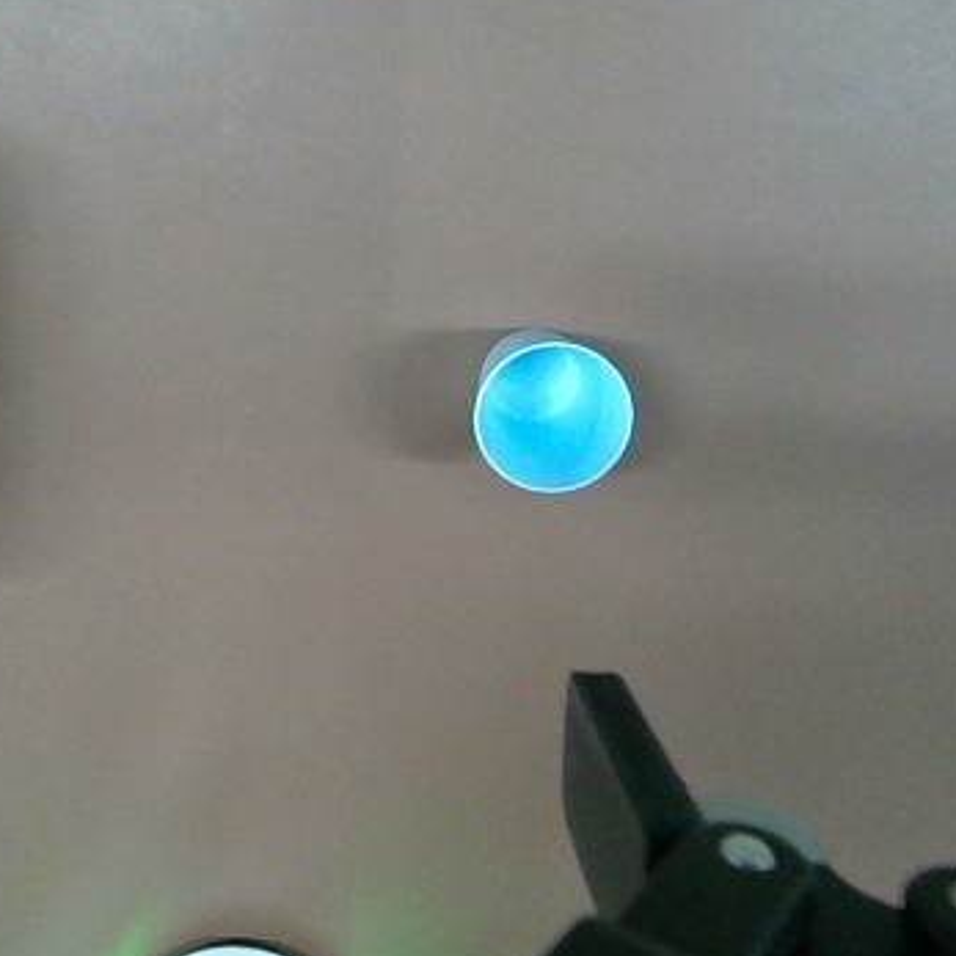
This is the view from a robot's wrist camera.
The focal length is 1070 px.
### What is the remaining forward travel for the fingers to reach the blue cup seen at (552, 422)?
Looks like 0.419 m.

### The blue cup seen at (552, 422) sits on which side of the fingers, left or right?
The answer is right.

